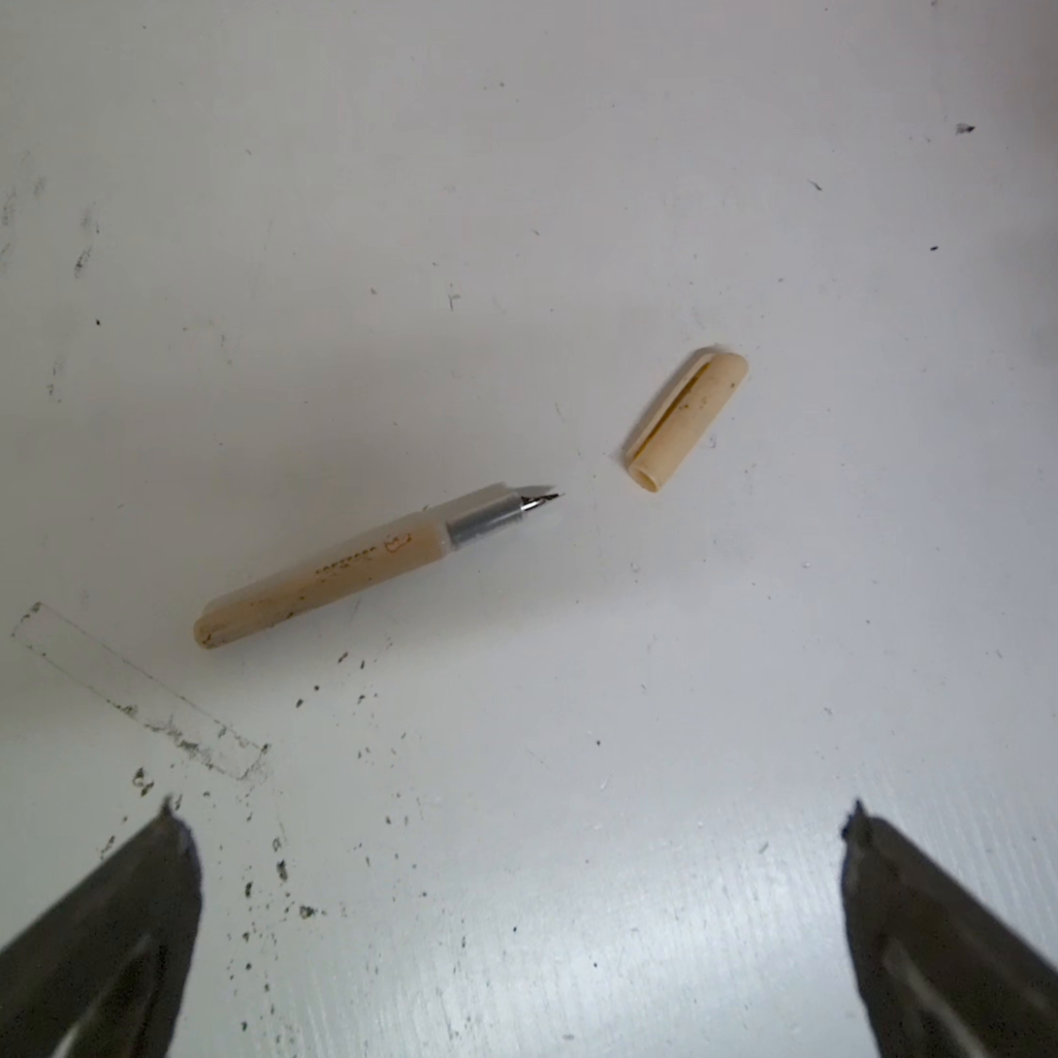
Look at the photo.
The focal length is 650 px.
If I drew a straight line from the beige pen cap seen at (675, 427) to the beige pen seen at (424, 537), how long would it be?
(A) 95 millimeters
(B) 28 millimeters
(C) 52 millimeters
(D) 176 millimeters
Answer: (A) 95 millimeters
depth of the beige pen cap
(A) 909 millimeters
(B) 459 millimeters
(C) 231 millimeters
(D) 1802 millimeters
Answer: (C) 231 millimeters
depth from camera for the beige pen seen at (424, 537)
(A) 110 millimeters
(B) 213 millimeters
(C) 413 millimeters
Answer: (B) 213 millimeters
